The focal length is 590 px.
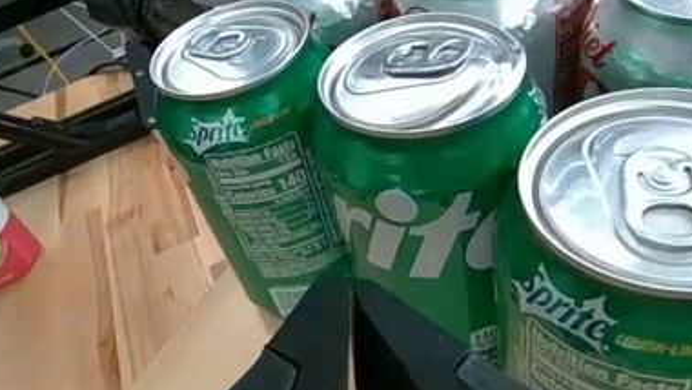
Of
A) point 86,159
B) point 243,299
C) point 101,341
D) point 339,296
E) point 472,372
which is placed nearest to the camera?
point 472,372

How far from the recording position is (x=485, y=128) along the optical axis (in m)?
0.143

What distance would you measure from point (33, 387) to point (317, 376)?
1.520 ft

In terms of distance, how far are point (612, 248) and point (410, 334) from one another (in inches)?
2.01

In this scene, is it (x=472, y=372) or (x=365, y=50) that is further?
(x=365, y=50)

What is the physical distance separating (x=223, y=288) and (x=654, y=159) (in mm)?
205

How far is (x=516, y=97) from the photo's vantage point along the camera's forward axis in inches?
5.80

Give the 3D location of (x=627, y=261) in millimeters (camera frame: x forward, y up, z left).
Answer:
(108, -12, -50)

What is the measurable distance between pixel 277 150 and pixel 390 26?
0.050 meters

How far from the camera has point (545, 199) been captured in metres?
0.120

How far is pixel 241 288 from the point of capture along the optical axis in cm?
27.6

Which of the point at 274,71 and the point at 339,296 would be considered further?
the point at 274,71

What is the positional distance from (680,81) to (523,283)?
0.076 m

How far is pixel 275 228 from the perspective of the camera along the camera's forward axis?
205 mm

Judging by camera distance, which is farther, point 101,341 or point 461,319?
point 101,341

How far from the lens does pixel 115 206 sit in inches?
22.49

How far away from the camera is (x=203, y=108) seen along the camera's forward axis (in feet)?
0.575

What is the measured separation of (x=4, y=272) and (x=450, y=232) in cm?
49.0

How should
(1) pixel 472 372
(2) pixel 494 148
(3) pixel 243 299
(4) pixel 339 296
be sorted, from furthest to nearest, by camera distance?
(3) pixel 243 299, (2) pixel 494 148, (4) pixel 339 296, (1) pixel 472 372

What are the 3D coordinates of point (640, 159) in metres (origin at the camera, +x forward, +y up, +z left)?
(0.120, 0.007, -0.058)

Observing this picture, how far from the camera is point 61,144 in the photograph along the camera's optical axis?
2.019 feet

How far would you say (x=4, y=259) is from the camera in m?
0.502

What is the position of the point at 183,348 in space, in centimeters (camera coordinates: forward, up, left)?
(25.9, -6.9, 7.3)
